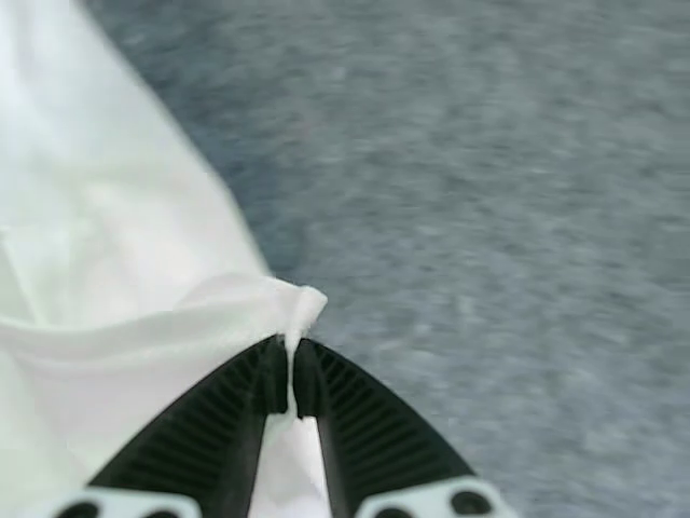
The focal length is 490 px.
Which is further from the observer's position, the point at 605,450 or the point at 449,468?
the point at 605,450

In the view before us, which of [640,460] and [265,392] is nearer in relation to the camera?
[265,392]

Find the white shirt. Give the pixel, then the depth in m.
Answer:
(118, 270), 0.150 m

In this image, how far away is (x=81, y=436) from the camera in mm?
152

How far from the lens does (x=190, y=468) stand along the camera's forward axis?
3.28 inches

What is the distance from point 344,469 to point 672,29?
0.176 m

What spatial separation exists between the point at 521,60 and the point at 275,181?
0.299 feet

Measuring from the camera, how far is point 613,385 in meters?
0.161

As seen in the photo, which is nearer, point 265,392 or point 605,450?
point 265,392

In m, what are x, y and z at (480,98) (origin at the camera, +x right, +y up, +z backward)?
(0.048, 0.052, -0.164)

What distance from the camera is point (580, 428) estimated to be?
0.527 ft

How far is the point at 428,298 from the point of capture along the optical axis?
0.164 metres

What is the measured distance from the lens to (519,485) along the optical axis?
0.528 ft

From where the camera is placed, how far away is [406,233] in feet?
0.538

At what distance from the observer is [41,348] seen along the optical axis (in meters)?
0.150

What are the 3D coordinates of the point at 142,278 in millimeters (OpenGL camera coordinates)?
(-59, -7, -149)

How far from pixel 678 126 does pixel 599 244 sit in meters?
0.047

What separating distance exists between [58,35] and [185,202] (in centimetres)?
7.4
